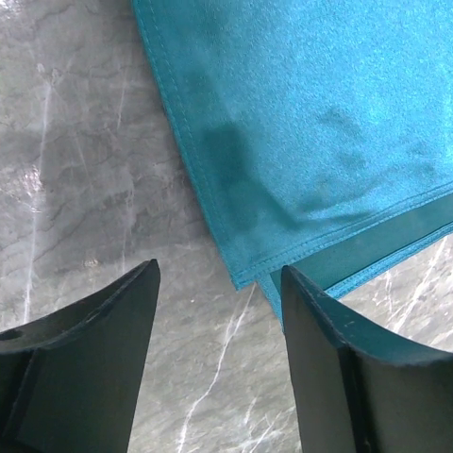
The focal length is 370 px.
the cloth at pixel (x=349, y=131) approach-axis distance ahead of gripper:
0.063 metres
L/R of the cloth w.r.t. gripper:
Right
